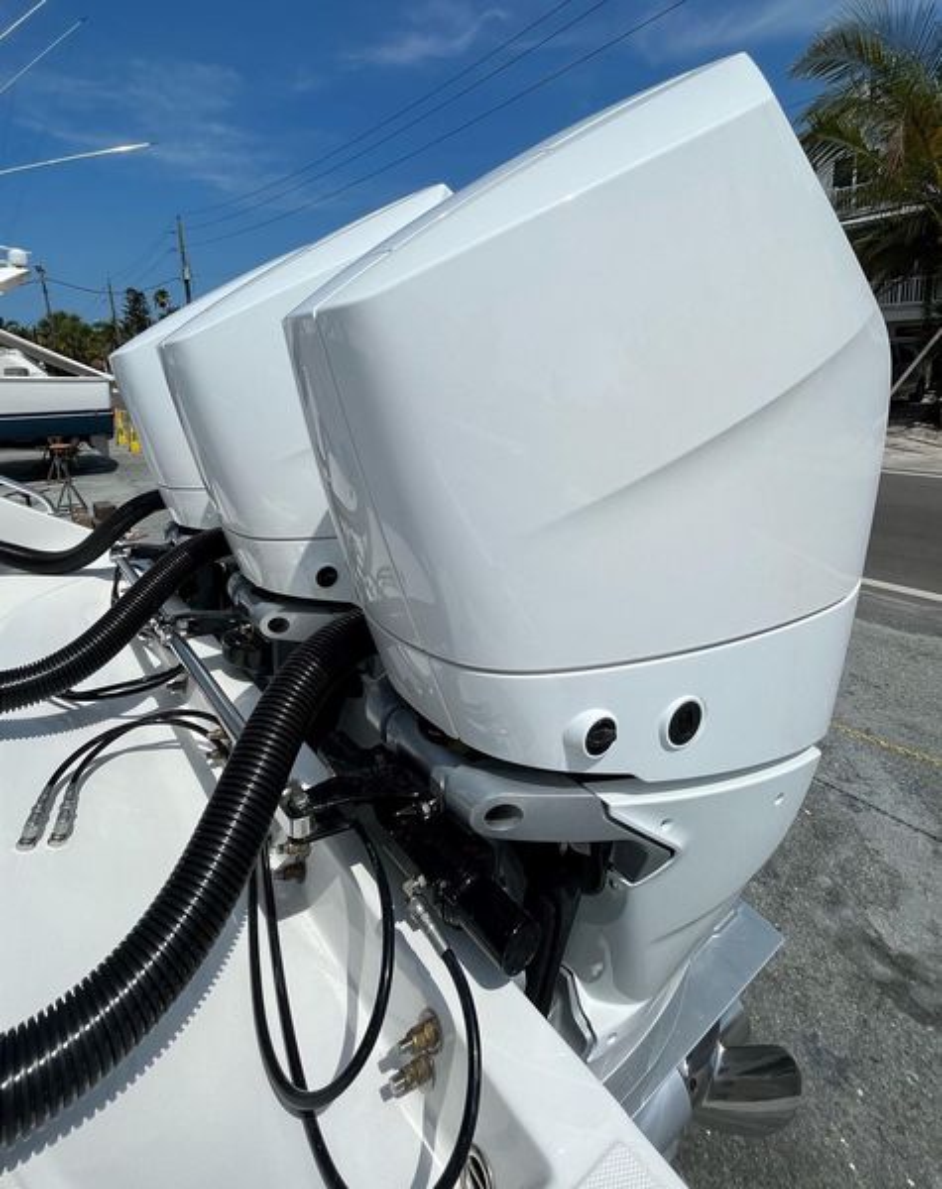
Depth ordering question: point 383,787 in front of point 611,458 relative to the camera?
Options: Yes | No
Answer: No
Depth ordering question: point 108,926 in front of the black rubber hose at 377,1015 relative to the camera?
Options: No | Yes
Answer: No
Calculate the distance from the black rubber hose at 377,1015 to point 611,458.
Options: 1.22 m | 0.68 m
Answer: 0.68 m
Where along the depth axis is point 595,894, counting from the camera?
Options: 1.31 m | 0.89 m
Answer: 1.31 m
